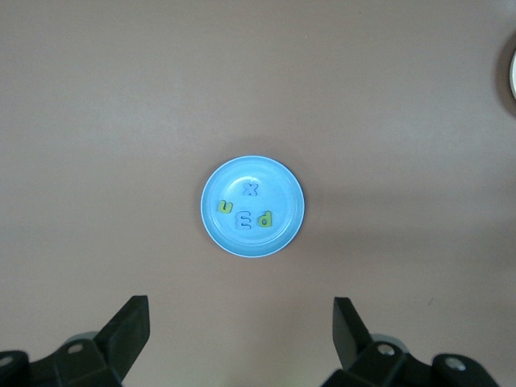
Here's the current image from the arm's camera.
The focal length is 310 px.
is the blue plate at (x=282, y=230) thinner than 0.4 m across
Yes
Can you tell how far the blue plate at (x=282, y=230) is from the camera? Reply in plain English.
Around 0.625 m.
